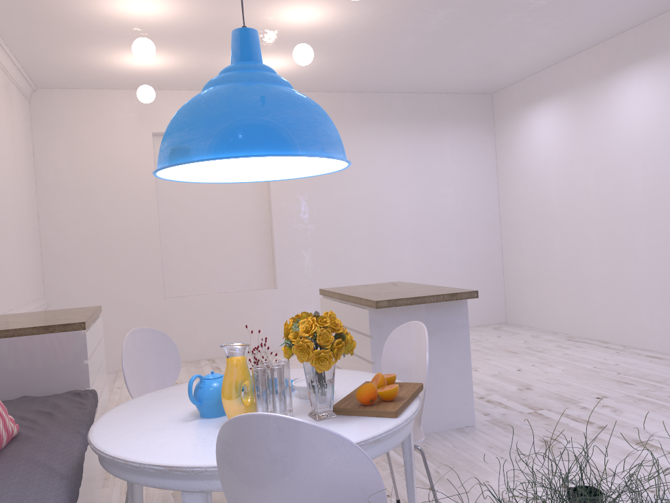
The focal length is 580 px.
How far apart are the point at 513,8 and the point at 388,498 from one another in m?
3.79

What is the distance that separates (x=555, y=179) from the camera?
20.9 feet

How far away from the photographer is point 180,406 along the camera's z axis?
212 cm

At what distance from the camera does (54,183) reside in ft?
19.3

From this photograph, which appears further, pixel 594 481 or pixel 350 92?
pixel 350 92

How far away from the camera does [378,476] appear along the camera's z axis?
1179 mm

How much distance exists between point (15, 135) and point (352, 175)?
3.49m

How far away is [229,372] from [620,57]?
5146mm

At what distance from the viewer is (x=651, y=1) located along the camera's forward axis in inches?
183

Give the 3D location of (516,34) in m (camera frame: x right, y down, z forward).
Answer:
(1.63, -1.95, 5.21)

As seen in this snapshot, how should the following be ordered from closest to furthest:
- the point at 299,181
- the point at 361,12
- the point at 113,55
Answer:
the point at 361,12, the point at 113,55, the point at 299,181

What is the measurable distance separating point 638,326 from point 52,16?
5.55 meters

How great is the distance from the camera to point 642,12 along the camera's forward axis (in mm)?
4865

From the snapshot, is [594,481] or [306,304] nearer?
[594,481]

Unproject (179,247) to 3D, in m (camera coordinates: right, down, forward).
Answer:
(-1.71, -0.05, 6.39)

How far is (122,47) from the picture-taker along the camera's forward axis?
4.87m

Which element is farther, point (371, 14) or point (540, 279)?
point (540, 279)

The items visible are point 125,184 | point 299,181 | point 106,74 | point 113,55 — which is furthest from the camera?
point 299,181

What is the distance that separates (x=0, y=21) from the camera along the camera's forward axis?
418cm

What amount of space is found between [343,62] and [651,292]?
358cm

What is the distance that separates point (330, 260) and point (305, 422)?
220 inches

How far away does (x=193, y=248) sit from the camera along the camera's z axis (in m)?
6.43

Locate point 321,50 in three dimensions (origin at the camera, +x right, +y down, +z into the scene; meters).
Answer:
(-0.12, -1.83, 5.29)
